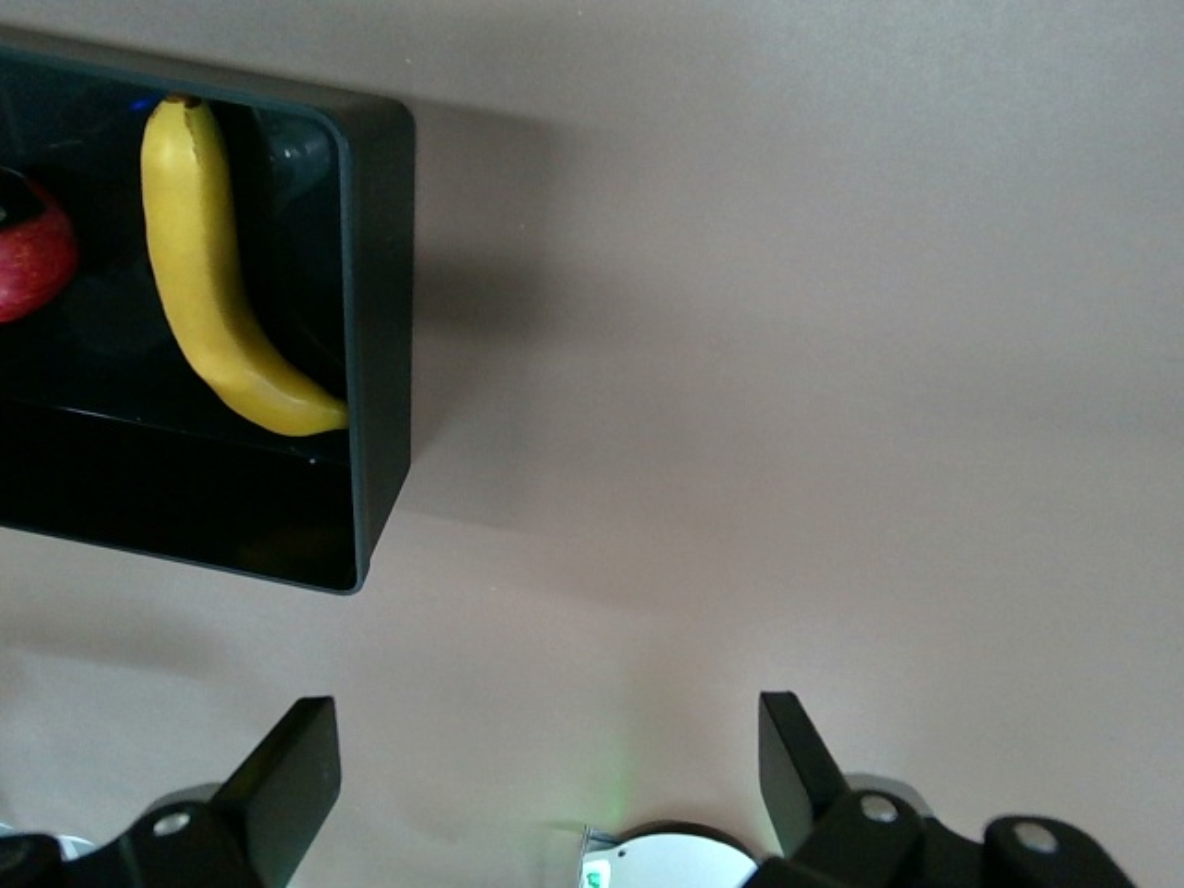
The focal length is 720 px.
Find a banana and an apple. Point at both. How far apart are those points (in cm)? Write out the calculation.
Banana: at (219, 333), depth ≈ 37.8 cm
Apple: at (39, 245), depth ≈ 36.6 cm
Gap in the image plane ≈ 9.8 cm
Depth gap = 37.8 - 36.6 = 1.2 cm
Total distance = √(gap in the image plane² + depth gap²) = √(9.8² + 1.2²) = 9.9 cm
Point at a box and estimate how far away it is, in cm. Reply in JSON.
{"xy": [124, 454], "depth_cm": 44.0}
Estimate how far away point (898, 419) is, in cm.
39.4
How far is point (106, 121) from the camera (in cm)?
36.6
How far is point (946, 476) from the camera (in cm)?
40.9
